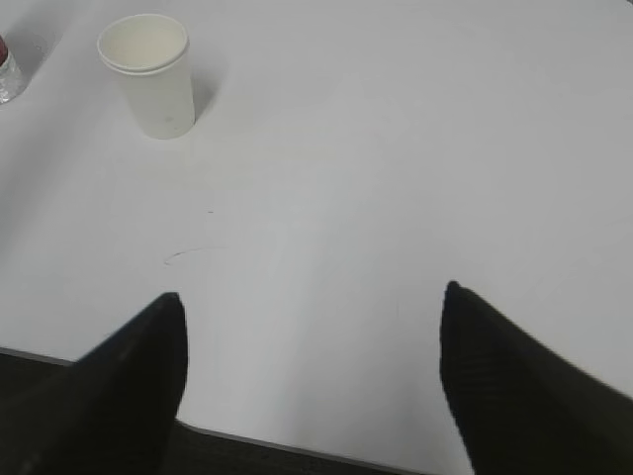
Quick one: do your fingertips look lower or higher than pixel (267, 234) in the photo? lower
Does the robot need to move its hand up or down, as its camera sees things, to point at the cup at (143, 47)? up
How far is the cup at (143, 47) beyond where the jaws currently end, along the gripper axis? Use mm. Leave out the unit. 363
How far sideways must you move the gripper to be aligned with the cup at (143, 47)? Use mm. 144 left
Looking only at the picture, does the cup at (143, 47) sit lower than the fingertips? no
